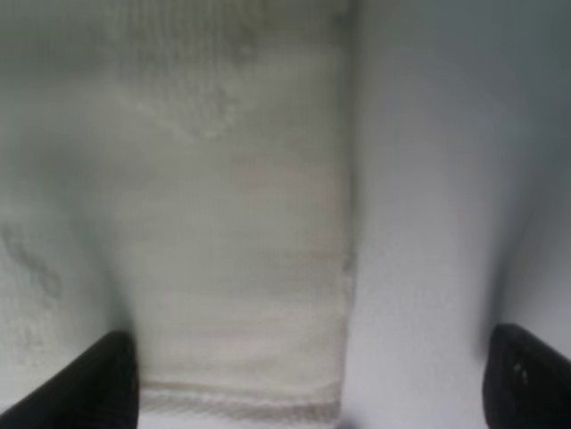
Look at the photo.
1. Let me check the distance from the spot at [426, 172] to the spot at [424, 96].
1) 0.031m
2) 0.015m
2)
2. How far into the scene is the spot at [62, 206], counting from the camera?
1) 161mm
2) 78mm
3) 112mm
3)
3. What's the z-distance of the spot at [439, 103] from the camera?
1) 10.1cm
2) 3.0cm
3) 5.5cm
1)
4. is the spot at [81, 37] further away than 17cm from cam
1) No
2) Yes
1)
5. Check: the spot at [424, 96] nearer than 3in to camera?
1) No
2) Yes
1)
